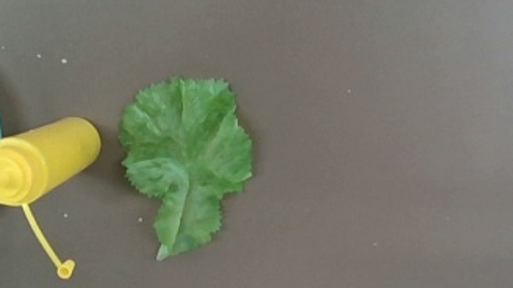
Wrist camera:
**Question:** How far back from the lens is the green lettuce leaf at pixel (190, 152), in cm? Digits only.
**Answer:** 54

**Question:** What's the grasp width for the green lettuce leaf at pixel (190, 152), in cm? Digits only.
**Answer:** 11

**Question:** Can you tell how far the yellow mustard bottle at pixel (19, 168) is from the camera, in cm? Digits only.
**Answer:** 40

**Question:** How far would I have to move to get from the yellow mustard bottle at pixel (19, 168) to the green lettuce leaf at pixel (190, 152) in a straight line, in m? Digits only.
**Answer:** 0.17

